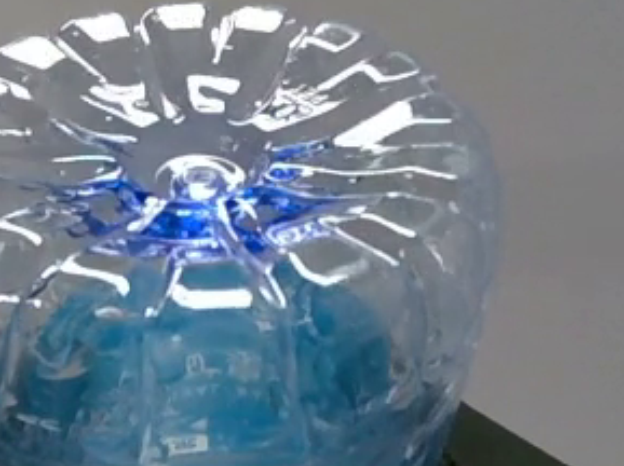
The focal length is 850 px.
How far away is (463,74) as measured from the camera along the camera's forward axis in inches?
17.13

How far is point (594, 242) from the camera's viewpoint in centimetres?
42.0

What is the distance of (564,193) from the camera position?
0.422m

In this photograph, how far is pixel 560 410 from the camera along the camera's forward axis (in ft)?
1.487

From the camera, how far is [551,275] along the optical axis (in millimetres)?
436

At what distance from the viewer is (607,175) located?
1.340 ft

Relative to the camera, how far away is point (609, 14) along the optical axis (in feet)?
1.285
